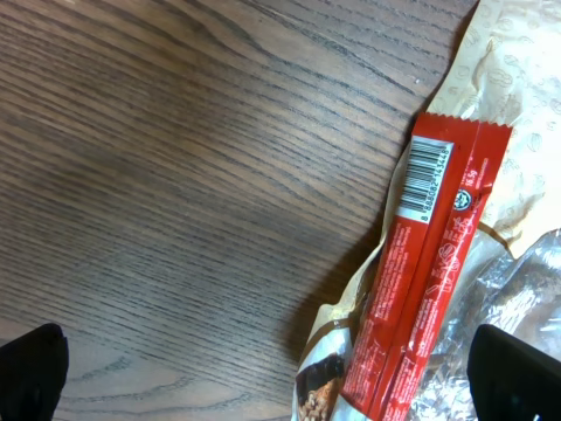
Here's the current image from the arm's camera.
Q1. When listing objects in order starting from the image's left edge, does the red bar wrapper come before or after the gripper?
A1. after

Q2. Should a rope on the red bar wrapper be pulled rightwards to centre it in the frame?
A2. no

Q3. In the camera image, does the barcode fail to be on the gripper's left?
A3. yes

